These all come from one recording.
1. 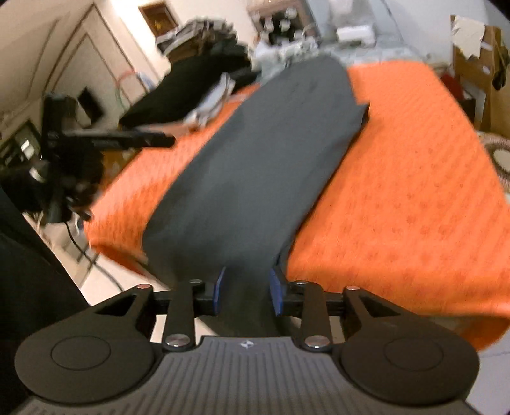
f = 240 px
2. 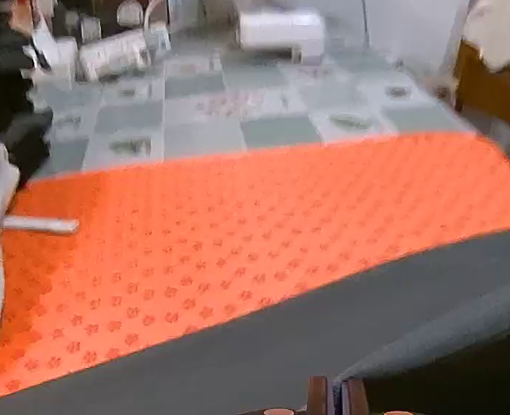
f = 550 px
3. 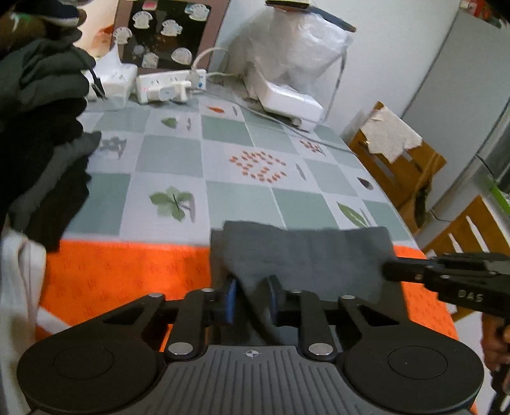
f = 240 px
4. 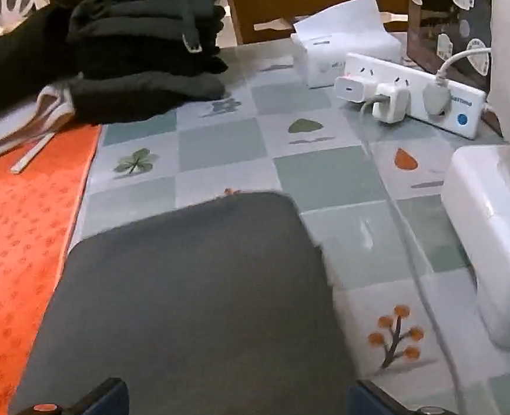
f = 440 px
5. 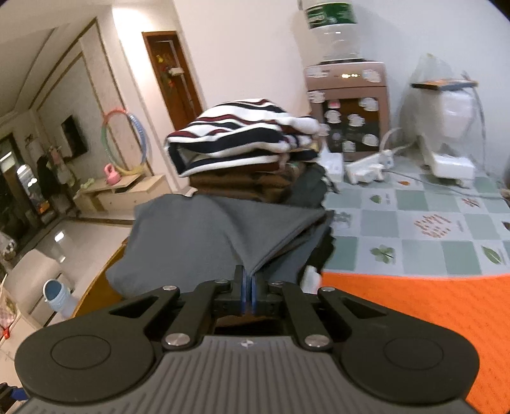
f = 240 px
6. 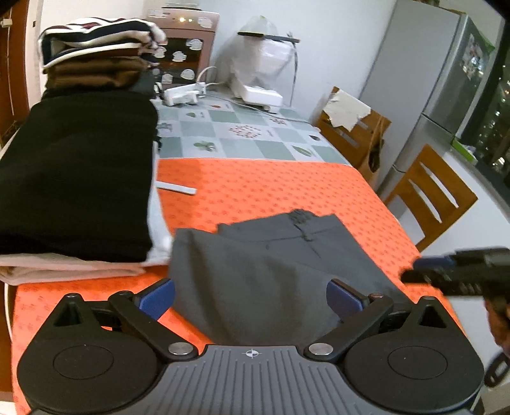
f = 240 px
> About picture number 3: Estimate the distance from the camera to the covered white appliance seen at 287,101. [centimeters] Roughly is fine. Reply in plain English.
Roughly 48 cm.
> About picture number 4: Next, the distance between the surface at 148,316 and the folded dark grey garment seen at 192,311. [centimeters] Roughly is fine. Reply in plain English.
Just about 3 cm.
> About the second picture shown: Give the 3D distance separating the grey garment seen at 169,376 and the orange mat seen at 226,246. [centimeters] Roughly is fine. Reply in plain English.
Looks like 16 cm.
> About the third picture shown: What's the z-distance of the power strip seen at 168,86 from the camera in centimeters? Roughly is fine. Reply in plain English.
Roughly 40 cm.
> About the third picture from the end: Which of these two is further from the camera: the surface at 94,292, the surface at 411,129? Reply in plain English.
the surface at 411,129
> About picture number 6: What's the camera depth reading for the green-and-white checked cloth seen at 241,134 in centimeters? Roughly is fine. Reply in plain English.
65 cm.
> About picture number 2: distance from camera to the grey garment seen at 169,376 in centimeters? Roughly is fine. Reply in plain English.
Estimated at 34 cm.
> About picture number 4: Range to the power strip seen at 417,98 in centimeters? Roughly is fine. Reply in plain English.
50 cm or so.
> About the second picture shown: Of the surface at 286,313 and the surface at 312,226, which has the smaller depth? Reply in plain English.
The surface at 286,313, I think.
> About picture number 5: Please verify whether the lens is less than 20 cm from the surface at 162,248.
No.
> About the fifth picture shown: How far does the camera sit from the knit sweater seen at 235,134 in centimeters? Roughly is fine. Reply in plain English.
About 32 cm from the camera.
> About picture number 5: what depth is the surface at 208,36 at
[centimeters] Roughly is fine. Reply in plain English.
That's 87 cm.
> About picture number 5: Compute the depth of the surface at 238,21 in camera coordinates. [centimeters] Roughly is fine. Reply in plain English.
Somewhere near 78 cm.
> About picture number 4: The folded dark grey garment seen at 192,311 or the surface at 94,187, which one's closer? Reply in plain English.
The folded dark grey garment seen at 192,311 sits closer.
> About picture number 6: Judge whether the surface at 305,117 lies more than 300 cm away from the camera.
No.
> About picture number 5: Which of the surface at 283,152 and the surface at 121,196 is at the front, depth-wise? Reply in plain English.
The surface at 283,152, it seems.
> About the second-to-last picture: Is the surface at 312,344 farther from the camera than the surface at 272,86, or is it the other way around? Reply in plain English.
The surface at 272,86 sits farther back.
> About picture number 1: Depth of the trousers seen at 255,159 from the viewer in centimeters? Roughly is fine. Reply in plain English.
Looks like 31 cm.
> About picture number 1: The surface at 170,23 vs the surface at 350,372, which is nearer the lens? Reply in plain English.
Closer: the surface at 350,372
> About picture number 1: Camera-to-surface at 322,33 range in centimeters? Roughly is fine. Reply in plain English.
Approximately 93 cm.
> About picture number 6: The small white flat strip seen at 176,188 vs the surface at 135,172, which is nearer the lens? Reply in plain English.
the surface at 135,172
